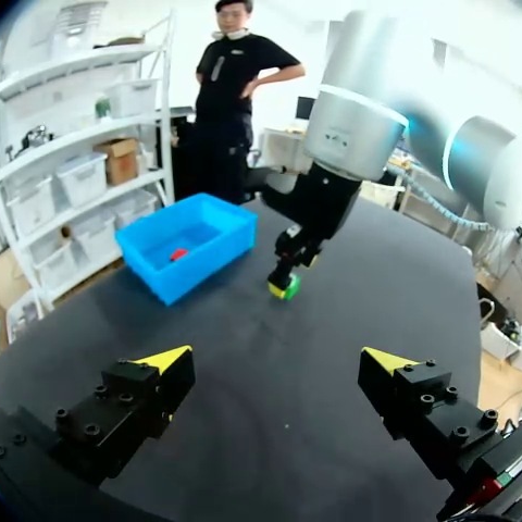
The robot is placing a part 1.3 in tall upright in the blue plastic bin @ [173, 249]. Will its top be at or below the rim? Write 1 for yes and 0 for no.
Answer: 1
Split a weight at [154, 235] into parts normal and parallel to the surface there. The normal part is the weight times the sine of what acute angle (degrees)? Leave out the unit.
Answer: 6
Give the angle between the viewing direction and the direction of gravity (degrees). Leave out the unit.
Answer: 51
